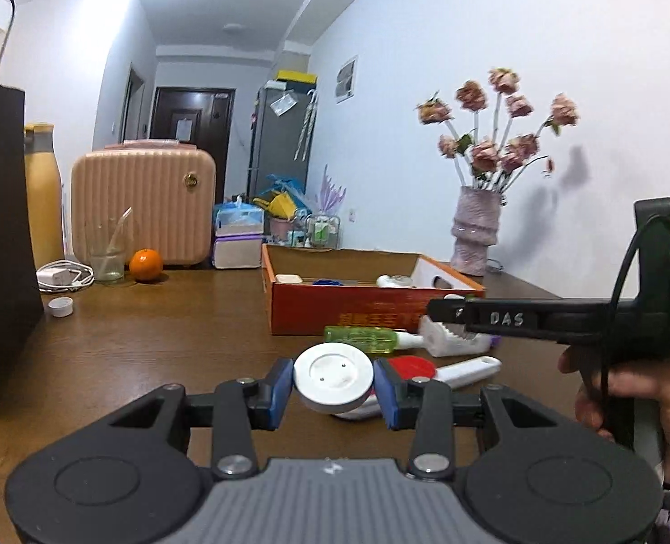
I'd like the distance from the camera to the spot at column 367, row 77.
197.0 cm

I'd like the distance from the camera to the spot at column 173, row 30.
296.5 cm

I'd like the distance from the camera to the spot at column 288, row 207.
277.4 cm

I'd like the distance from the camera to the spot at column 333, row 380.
14.2 cm

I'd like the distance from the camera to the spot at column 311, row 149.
309.8 cm

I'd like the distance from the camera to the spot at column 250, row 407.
9.4 cm

